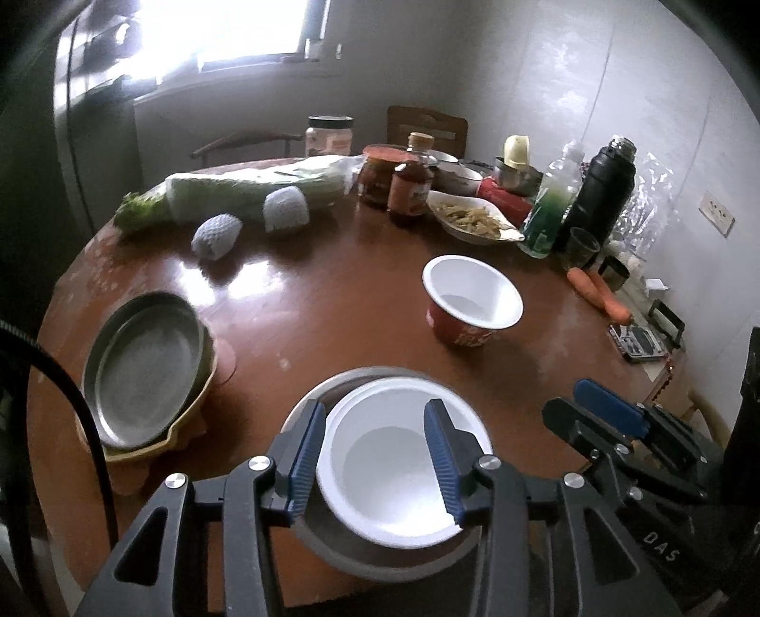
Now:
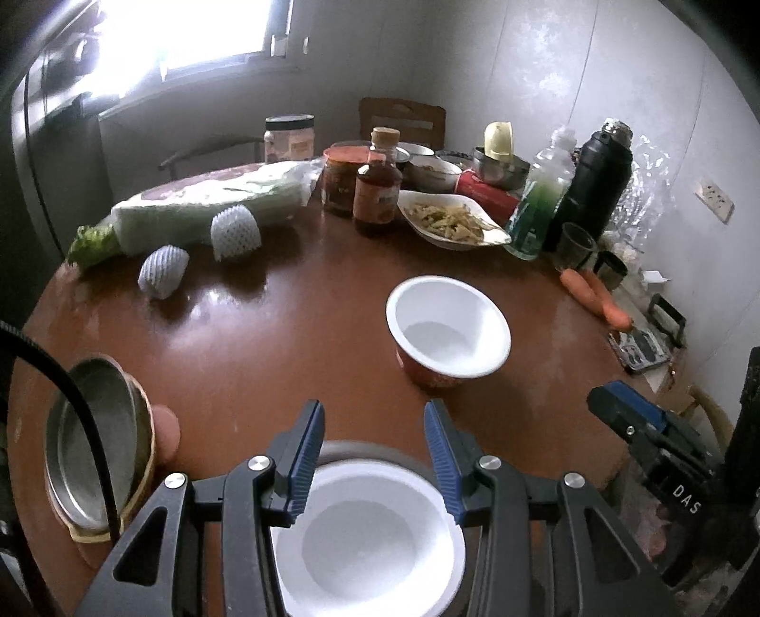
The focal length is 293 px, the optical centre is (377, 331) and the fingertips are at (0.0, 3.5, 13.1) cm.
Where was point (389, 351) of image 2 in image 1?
[419, 314]
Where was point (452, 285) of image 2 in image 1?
[475, 264]
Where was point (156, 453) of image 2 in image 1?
[214, 377]
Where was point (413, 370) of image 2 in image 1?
[441, 328]
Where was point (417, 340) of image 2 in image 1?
[447, 300]
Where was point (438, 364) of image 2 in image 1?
[466, 317]
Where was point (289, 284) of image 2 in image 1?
[331, 258]
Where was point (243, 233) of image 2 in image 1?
[296, 209]
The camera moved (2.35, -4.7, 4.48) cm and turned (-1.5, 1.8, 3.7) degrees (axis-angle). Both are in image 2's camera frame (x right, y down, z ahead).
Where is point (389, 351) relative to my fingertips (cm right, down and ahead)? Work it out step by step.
Same point in image 1: (419, 314)
Lens distortion: small
Without the rotation = (419, 314) rotated by (1.5, -1.8, -3.7) degrees = (408, 304)
Shift in y = 304 - 351 = -47 px
Pixels from centre = 304 - 331 = -27 px
Depth = (focal length * move down - pixels from centre * move ahead) / shift = (293 * (-4.7) - (-27) * 4.48) / (-47) = (-1377.1 - (-120.96)) / (-47) = -1256.14 / (-47) = 26.7 cm
Right of the camera = (x - centre x) * depth / focal length = (389 - 377) * 26.7 / 293 = 1.1 cm
Down from the camera = (y - centre y) * depth / focal length = (351 - 331) * 26.7 / 293 = 1.8 cm
From the fingertips = (right, down, depth) - fingertips = (1.1, 1.8, 26.7) - (0.0, 3.5, 13.1) = (1.1, -1.7, 13.6) cm
Between the fingers? no
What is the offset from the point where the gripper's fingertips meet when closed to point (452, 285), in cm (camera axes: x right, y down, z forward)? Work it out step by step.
Same point in image 1: (475, 264)
Lens distortion: too large to triangulate
Estimated depth ≈ 26.9 cm
Right of the camera ≈ 7.2 cm
Down from the camera ≈ -4.4 cm
From the fingertips = (right, down, depth) - fingertips = (7.2, -4.4, 26.9) - (0.0, 3.5, 13.1) = (7.2, -7.9, 13.8) cm
Between the fingers? no
